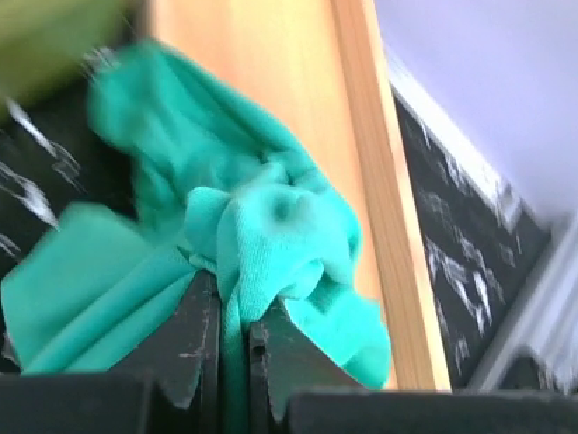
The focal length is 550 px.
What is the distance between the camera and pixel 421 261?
1.599ft

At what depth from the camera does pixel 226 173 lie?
0.40 metres

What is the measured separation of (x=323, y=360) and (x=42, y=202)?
1.205ft

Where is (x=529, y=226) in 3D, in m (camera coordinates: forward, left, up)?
(0.673, -0.286, -0.012)

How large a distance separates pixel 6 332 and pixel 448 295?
40.6 cm

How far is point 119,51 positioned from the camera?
471 mm

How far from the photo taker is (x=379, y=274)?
0.50 metres

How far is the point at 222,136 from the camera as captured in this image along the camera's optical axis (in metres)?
0.41

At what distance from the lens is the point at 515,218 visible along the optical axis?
26.02 inches

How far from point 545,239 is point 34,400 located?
28.58 inches

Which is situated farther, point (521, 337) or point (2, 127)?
point (521, 337)

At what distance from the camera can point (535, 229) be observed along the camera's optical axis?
0.68 meters

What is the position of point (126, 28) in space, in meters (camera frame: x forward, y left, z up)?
(0.480, 0.146, 0.169)

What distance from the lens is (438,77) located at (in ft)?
2.32

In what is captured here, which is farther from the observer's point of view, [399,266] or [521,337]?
[521,337]

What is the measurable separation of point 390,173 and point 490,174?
0.696 ft

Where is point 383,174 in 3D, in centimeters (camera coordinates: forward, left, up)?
(51.7, -8.7, 3.9)

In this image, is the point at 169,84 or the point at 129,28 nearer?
the point at 169,84

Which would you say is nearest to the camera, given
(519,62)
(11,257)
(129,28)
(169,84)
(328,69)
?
(11,257)

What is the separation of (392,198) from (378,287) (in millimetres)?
81

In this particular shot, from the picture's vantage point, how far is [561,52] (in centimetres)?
60.8

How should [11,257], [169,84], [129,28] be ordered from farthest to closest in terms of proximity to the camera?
[129,28] > [169,84] > [11,257]

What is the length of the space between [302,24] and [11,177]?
1.099 feet
